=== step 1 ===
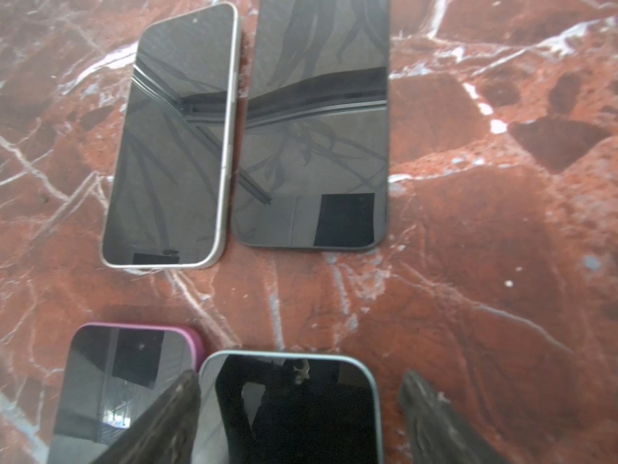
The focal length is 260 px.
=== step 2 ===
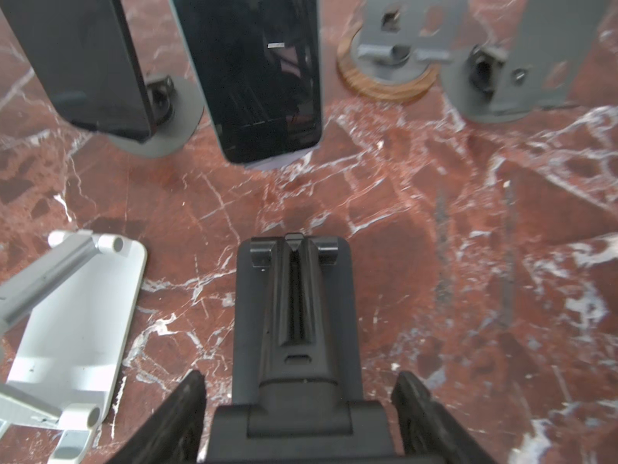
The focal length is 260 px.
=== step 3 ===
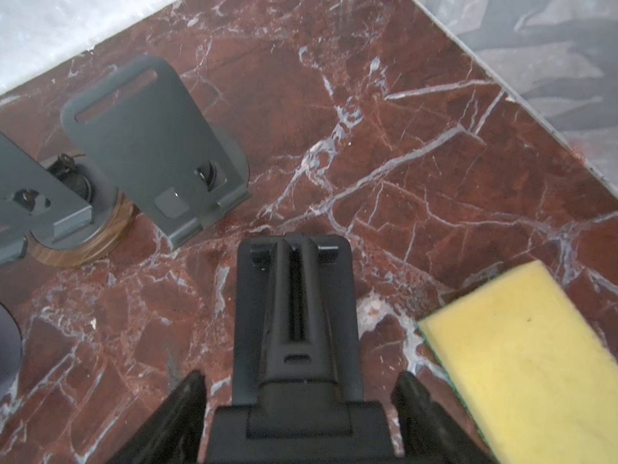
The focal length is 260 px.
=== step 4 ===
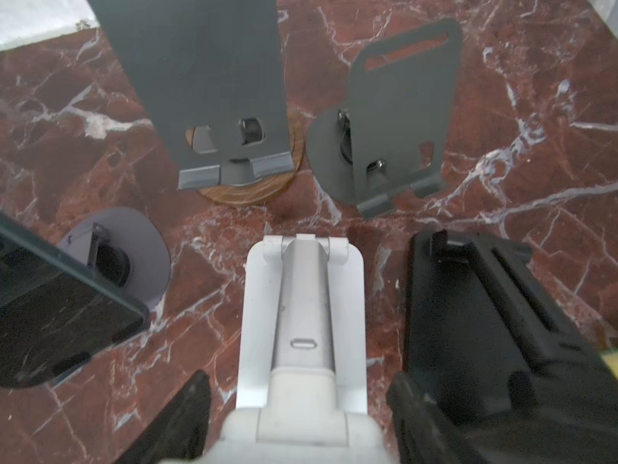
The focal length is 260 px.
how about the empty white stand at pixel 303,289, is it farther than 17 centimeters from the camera Nope.
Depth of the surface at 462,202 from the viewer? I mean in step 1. It's roughly 11.1 centimeters from the lens.
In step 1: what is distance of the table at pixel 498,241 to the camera I'd estimate 10.5 centimeters.
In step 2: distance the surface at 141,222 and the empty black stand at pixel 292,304 Somewhere around 15.5 centimeters.
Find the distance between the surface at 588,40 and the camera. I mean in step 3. Estimated at 20.0 centimeters.
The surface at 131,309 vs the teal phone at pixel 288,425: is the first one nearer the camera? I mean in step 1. Nope.
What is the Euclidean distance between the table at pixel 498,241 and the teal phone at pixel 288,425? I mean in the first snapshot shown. Close to 10.4 centimeters.
